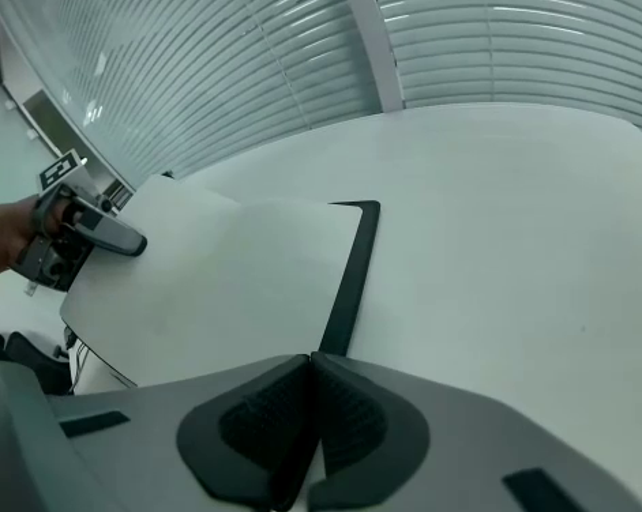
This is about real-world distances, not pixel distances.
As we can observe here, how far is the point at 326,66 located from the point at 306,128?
0.13 meters

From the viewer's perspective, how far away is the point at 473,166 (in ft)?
0.53

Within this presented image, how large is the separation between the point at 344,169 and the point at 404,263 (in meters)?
0.14

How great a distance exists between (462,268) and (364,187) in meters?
0.12

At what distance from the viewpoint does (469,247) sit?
126 millimetres

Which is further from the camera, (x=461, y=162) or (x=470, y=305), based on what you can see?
(x=461, y=162)

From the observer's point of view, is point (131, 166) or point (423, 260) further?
point (131, 166)

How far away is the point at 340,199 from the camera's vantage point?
0.20 metres

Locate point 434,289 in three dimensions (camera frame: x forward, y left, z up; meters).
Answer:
(0.122, -0.072, -0.021)

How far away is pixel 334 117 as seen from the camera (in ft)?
1.15

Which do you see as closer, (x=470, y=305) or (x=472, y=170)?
(x=470, y=305)

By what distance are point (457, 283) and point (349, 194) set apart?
13.2cm

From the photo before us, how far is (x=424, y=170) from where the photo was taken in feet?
0.60

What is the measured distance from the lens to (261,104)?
35.7 cm

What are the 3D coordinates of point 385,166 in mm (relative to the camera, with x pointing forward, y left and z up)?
(207, -70, 96)

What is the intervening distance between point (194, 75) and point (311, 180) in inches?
16.00

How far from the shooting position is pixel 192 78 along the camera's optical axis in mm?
317

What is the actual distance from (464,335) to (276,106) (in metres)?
0.47

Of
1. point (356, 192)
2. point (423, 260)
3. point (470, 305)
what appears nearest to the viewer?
point (470, 305)

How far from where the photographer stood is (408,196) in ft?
0.56

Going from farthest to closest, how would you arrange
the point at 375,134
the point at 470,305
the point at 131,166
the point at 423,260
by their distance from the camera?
the point at 131,166 > the point at 375,134 > the point at 423,260 > the point at 470,305

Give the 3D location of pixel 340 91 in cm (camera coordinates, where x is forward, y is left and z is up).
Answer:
(30.8, -3.8, 29.3)

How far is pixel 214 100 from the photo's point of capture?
0.36 m
